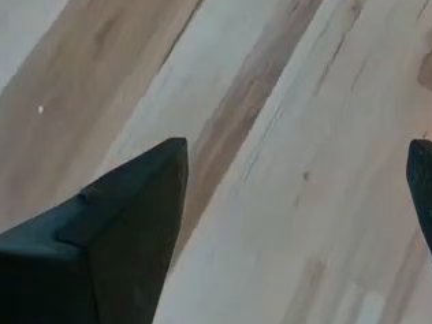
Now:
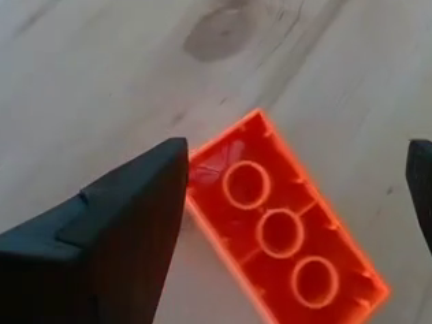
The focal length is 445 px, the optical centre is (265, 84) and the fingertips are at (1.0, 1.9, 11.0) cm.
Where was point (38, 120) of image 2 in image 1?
[345, 153]
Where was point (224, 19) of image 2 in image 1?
out of view
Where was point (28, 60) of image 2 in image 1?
[327, 111]
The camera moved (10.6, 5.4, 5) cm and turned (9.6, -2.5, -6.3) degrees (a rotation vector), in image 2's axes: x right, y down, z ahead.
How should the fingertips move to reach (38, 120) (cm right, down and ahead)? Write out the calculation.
Match in image 1: (345, 153)
Lens distortion: small
With the camera's turn undone = (345, 153) rotated by (-9.6, 2.5, 6.3) degrees = (356, 243)
Shift in x = 356 − 38 = 318 px
Pixels from centre = 356 − 265 = 91 px
Depth = (focal length × move right − pixels from centre × move ahead) ÷ shift = (445 × 10.6 − 91 × 5) ÷ 318 = (4717 − 455) ÷ 318 = 4262 ÷ 318 = 13.4 cm
Right of the camera = (x − centre x) × depth ÷ focal length = (38 − 265) × 13.4 ÷ 445 = -6.8 cm
Down from the camera = (y − centre y) × depth ÷ focal length = (120 − 84) × 13.4 ÷ 445 = 1.1 cm
From the fingertips = (right, down, depth) − fingertips = (-6.8, 1.1, 13.4) − (1.0, 1.9, 11.0) = (-7.8, -0.8, 2.4) cm
Between the fingers? no
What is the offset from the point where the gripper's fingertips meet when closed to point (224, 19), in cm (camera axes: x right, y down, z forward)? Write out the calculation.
Match in image 1: out of view, so can't triangulate
Depth by eye ≈ 15.7 cm
Right of the camera = (x − centre x) × depth ÷ focal length = (224 − 265) × 15.7 ÷ 445 = -1.4 cm
Down from the camera = (y − centre y) × depth ÷ focal length = (19 − 84) × 15.7 ÷ 445 = -2.3 cm
From the fingertips = (right, down, depth) − fingertips = (-1.4, -2.3, 15.7) − (1.0, 1.9, 11.0) = (-2.4, -4.2, 4.7) cm
Between the fingers? no
